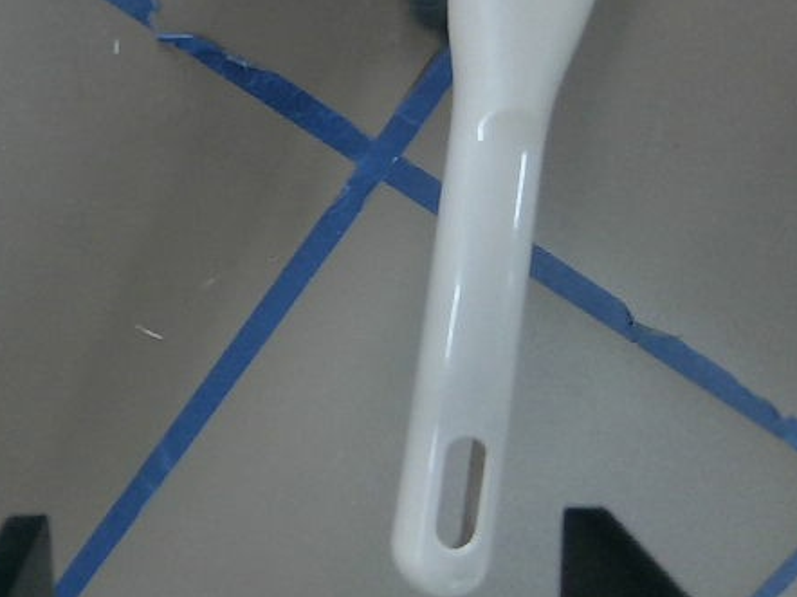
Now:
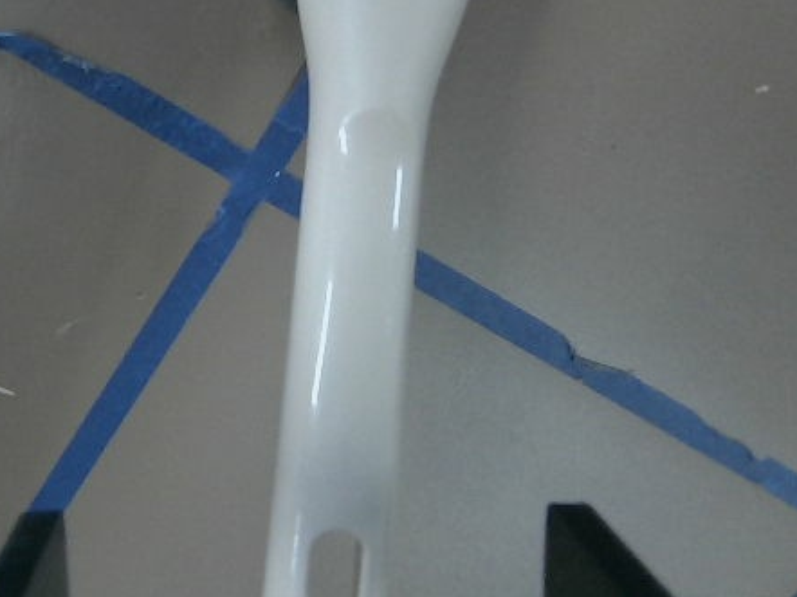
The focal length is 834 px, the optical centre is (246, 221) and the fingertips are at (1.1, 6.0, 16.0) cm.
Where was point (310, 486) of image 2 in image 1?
[447, 402]
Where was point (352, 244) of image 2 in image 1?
[486, 217]
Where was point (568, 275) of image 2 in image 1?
[632, 252]
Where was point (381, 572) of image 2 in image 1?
[499, 473]
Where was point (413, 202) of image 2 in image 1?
[535, 187]
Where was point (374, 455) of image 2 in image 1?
[496, 382]
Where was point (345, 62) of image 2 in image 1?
[487, 71]
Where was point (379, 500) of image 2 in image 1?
[501, 414]
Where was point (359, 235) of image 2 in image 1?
[492, 211]
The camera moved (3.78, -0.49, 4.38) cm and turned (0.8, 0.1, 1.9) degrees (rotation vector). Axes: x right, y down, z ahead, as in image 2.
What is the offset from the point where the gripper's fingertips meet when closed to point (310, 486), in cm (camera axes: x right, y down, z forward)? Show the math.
Match in image 1: (447, 402)
Lens distortion: small
With the camera's turn undone = (447, 402) rotated by (-0.8, -0.1, -1.9) degrees = (452, 407)
Parallax in x = 452 − 310 = 142 px
Pixels from centre = 452 − 246 = 206 px
Depth = (focal length × move right − pixels from centre × move ahead) ÷ parallax = (834 × 3.78 − 206 × 4.38) ÷ 142 = (3152.52 − 902.28) ÷ 142 = 2250.24 ÷ 142 = 15.8 cm
Right of the camera = (x − centre x) × depth ÷ focal length = (310 − 246) × 15.8 ÷ 834 = 1.2 cm
Down from the camera = (y − centre y) × depth ÷ focal length = (486 − 221) × 15.8 ÷ 834 = 5.0 cm
Offset = (right, down, depth) − fingertips = (1.2, 5.0, 15.8) − (1.1, 6.0, 16.0) = (0.1, -1.0, -0.2) cm
Between the fingers? yes
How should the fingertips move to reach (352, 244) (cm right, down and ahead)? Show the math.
Match in image 1: (486, 217)
Lens distortion: small
With the camera's turn undone = (486, 217) rotated by (-0.8, -0.1, -1.9) degrees = (484, 221)
Parallax in x = 484 − 352 = 132 px
Pixels from centre = 484 − 246 = 238 px
Depth = (focal length × move right − pixels from centre × move ahead) ÷ parallax = (834 × 3.78 − 238 × 4.38) ÷ 132 = (3152.52 − 1042.44) ÷ 132 = 2110.08 ÷ 132 = 16.0 cm
Right of the camera = (x − centre x) × depth ÷ focal length = (352 − 246) × 16.0 ÷ 834 = 2.0 cm
Down from the camera = (y − centre y) × depth ÷ focal length = (244 − 221) × 16.0 ÷ 834 = 0.4 cm
Offset = (right, down, depth) − fingertips = (2.0, 0.4, 16.0) − (1.1, 6.0, 16.0) = (0.9, -5.6, 0.0) cm
Between the fingers? no
